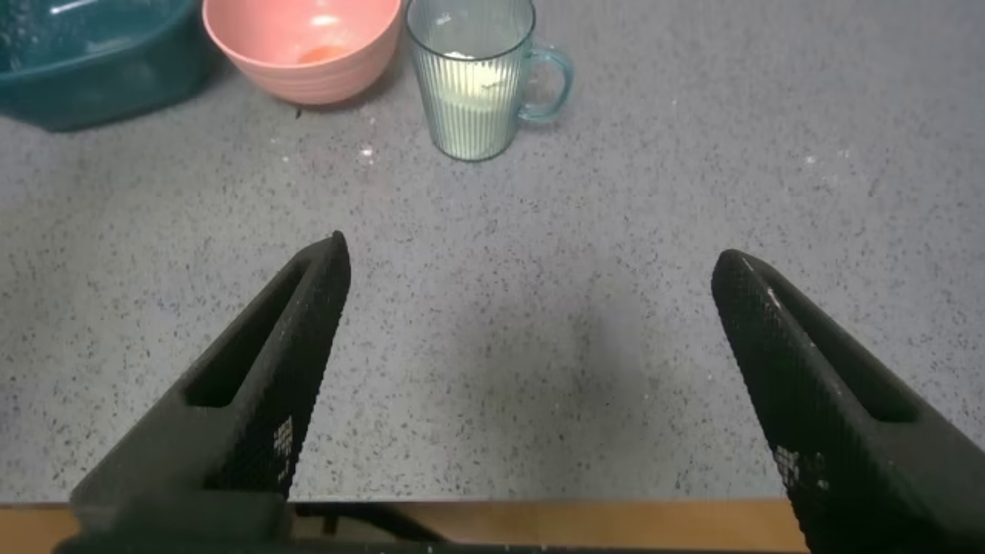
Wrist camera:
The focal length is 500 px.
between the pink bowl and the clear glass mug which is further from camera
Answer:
The pink bowl.
